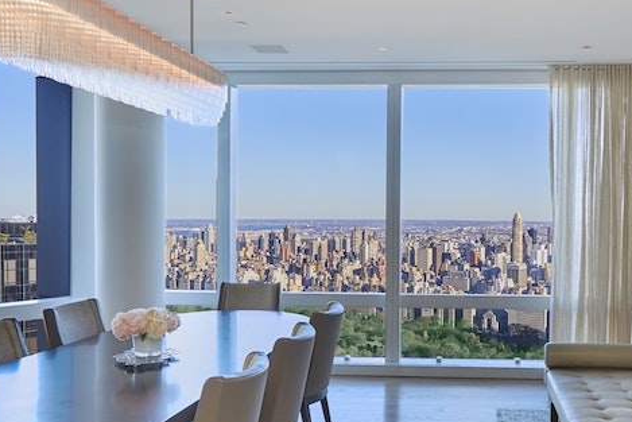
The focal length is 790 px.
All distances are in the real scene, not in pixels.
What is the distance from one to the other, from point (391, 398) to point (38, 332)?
2.92 m

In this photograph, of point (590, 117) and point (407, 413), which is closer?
point (407, 413)

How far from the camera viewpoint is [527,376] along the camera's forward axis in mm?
6619

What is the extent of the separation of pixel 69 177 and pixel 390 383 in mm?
3306

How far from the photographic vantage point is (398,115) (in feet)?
23.1

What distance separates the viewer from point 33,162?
689 cm

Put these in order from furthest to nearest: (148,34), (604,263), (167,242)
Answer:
(167,242) > (604,263) > (148,34)

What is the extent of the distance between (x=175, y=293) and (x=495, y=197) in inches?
121

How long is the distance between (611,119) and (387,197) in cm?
205

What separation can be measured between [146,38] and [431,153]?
3.76 m

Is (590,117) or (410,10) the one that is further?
(590,117)

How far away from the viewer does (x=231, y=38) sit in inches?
241

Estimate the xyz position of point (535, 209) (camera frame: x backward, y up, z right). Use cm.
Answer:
(-686, 2, 197)

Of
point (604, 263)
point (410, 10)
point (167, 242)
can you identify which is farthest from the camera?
point (167, 242)

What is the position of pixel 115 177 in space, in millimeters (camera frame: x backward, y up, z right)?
(-7111, 266, -1674)

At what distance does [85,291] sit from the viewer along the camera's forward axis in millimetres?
7291

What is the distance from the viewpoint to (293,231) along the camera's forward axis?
729cm

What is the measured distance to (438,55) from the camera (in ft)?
21.0

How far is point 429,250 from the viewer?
700 centimetres

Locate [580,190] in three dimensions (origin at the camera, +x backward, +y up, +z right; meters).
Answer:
(-6.46, 0.18, 2.24)

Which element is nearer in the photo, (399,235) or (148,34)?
(148,34)

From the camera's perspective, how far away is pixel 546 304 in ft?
21.9

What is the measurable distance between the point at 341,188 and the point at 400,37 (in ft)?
5.94
